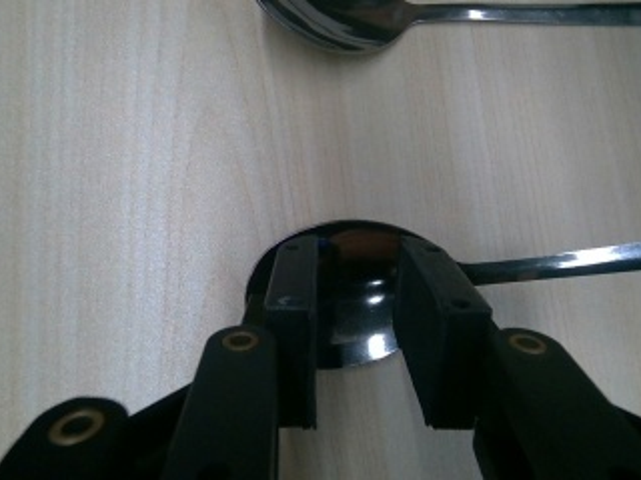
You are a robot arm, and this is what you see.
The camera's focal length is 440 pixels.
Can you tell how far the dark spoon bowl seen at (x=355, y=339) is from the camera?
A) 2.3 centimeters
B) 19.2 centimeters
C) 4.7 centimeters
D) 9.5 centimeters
D)
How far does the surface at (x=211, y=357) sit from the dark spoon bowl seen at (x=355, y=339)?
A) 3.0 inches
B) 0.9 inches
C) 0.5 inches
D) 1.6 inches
D)
